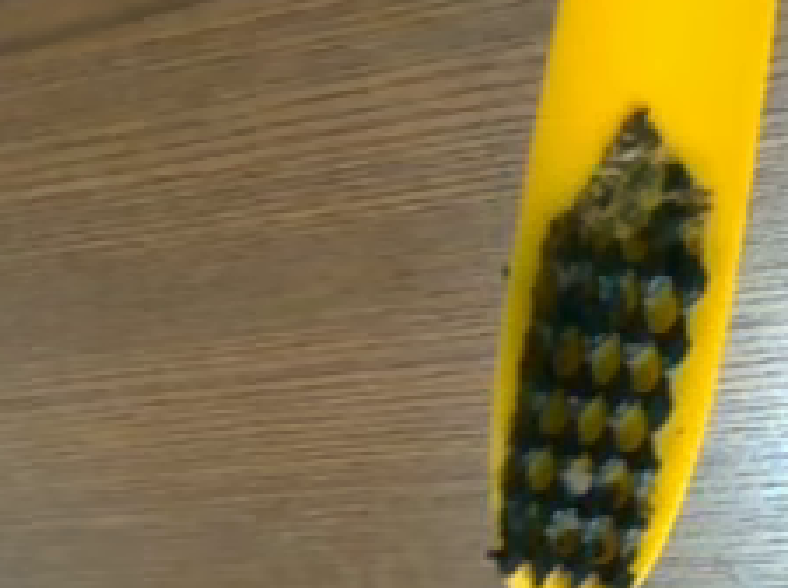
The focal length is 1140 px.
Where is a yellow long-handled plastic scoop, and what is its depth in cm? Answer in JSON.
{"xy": [632, 201], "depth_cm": 10.2}
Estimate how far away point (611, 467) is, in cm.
11.1
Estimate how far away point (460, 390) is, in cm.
21.8
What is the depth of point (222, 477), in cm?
23.8
